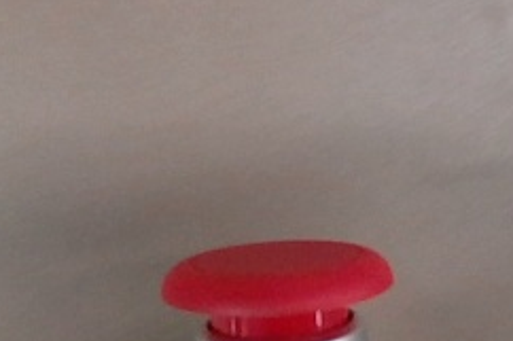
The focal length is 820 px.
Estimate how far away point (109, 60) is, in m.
0.224
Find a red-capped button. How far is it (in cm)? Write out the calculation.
Pixel: (274, 295)
Edge pixels: (164, 300), (389, 288)
Size in pixels = √((389 - 164)² + (300 - 288)²) = 225 px
Physical size ≈ 3.7 cm
Distance from the camera = focal length × physical size / size in pixels = 820 × 3.7 / 225 = 13.5 cm
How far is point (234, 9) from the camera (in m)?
0.223
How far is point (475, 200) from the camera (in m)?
0.228
